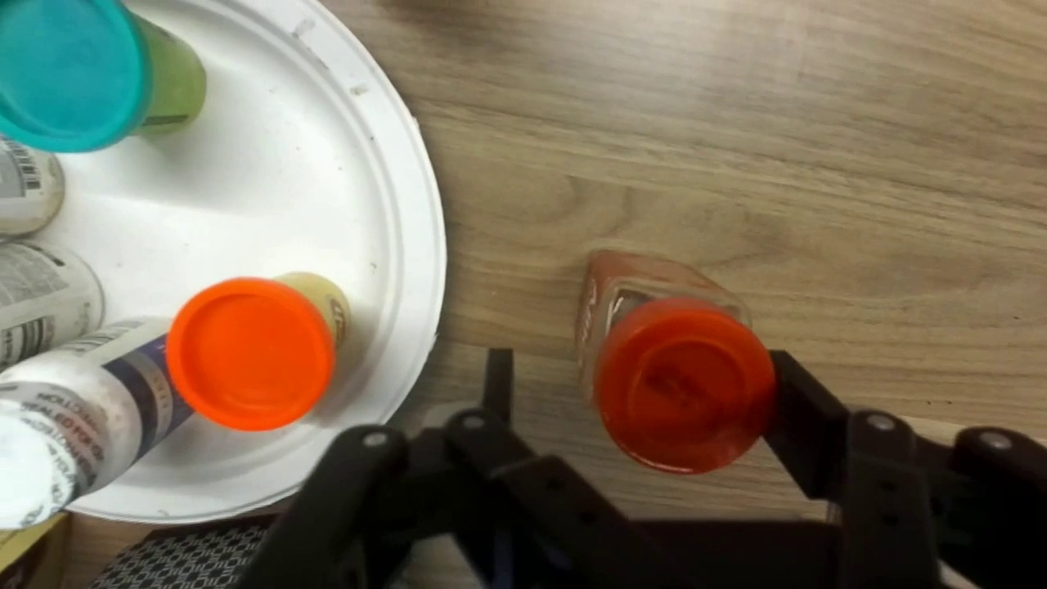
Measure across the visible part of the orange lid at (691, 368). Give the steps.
Real span ≈ 3.8 cm
Edge pixels: (649, 465), (718, 309)
Span in the image = sqrt((718 - 649)^2 + (465 - 309)^2) = 171 px
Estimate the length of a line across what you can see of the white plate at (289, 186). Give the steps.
Real span ≈ 14.0 cm
Edge pixels: (93, 268), (443, 229)
Span in the image = sqrt((443 - 93)^2 + (268 - 229)^2) = 352 px
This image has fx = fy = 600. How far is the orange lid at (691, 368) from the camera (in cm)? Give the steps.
Depth = focal length * real span / span in the image = 600 * 3.8 / 171 = 13.3 cm
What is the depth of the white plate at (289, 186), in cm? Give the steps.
Depth = focal length * real span / span in the image = 600 * 14.0 / 352 = 23.9 cm
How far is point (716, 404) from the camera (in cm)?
13.0
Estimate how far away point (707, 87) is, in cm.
23.6
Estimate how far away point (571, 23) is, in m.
0.227
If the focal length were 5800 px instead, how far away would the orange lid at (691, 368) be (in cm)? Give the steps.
Depth = focal length * real span / span in the image = 5800 * 3.8 / 171 = 128.9 cm
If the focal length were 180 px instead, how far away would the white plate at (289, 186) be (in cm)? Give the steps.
Depth = focal length * real span / span in the image = 180 * 14.0 / 352 = 7.2 cm
